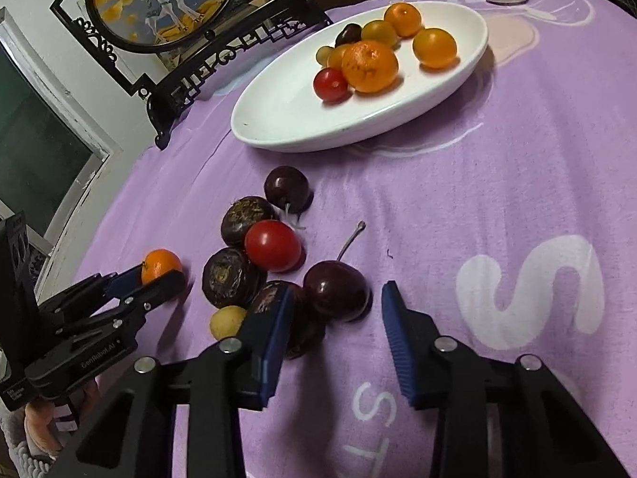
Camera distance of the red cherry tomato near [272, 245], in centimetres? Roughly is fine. 16 centimetres.
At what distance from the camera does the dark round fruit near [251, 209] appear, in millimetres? 182 millimetres.
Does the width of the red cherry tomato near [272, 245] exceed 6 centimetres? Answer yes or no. No.
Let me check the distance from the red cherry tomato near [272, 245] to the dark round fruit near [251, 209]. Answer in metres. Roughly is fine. 0.04 metres.
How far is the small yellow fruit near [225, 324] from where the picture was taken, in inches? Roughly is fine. 5 inches.
